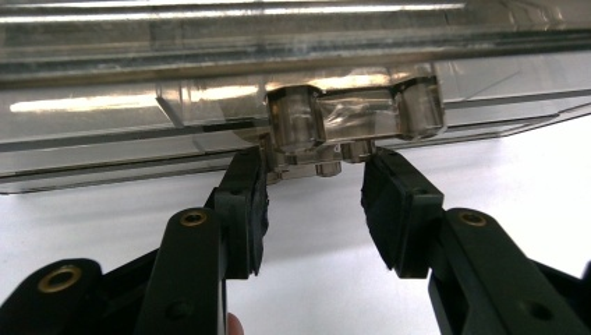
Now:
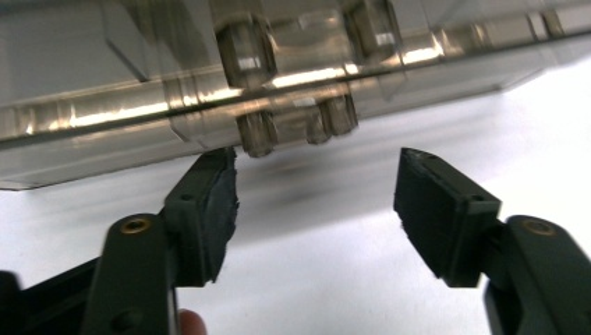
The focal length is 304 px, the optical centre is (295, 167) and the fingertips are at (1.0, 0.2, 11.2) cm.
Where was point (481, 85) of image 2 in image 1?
[485, 132]
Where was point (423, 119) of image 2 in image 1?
[425, 156]
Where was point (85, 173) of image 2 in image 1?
[85, 181]
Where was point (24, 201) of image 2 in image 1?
[12, 205]
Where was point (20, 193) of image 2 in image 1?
[8, 197]
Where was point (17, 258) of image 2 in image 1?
[2, 265]
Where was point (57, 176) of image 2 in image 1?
[54, 182]
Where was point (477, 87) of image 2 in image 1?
[481, 133]
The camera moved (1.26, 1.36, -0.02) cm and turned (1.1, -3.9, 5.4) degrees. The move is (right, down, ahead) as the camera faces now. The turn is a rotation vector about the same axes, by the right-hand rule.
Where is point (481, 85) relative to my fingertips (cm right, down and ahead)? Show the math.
In image 1: (485, 132)
Lens distortion: small
Without the rotation = (485, 132) rotated by (-1.1, 3.9, -5.4) degrees = (510, 117)
Shift in y = 117 - 85 = 32 px
Pixels from centre = 117 - 167 = -50 px
Depth = (focal length * move down - pixels from centre * move ahead) / shift = (304 * 1.36 - (-50) * (-0.02)) / 32 = (413.44 - 1) / 32 = 412.44 / 32 = 12.9 cm
Right of the camera = (x - centre x) * depth / focal length = (481 - 295) * 12.9 / 304 = 7.9 cm
Down from the camera = (y - centre y) * depth / focal length = (85 - 167) * 12.9 / 304 = -3.5 cm
Offset = (right, down, depth) - fingertips = (7.9, -3.5, 12.9) - (1.0, 0.2, 11.2) = (6.9, -3.7, 1.7) cm
Between the fingers? no
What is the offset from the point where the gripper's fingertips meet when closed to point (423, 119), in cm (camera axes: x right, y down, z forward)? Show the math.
In image 1: (425, 156)
Lens distortion: small
Without the rotation = (425, 156) rotated by (-1.1, 3.9, -5.4) degrees = (449, 148)
Shift in y = 148 - 119 = 29 px
Pixels from centre = 148 - 167 = -19 px
Depth = (focal length * move down - pixels from centre * move ahead) / shift = (304 * 1.36 - (-19) * (-0.02)) / 29 = (413.44 - 0.38) / 29 = 413.06 / 29 = 14.2 cm
Right of the camera = (x - centre x) * depth / focal length = (423 - 295) * 14.2 / 304 = 6.0 cm
Down from the camera = (y - centre y) * depth / focal length = (119 - 167) * 14.2 / 304 = -2.2 cm
Offset = (right, down, depth) - fingertips = (6.0, -2.2, 14.2) - (1.0, 0.2, 11.2) = (5.0, -2.4, 3.0) cm
Between the fingers? no
